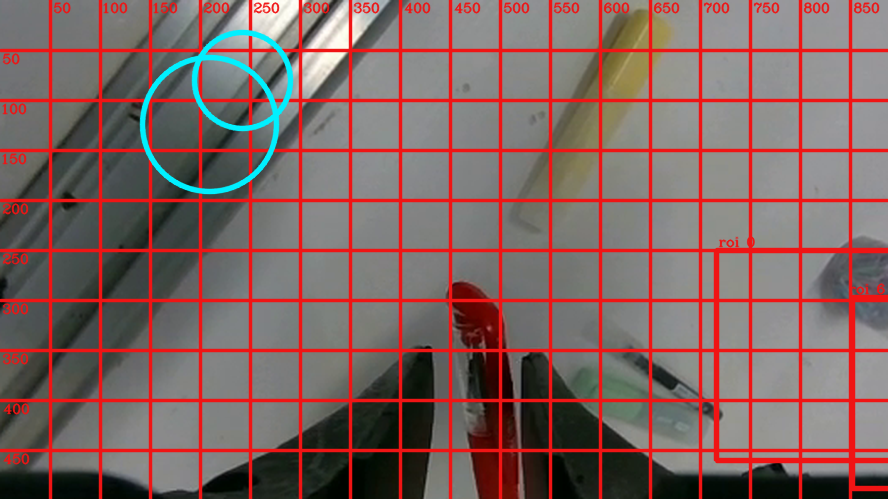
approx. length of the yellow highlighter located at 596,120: 12.0 centimeters
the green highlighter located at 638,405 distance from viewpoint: 41.0 centimeters
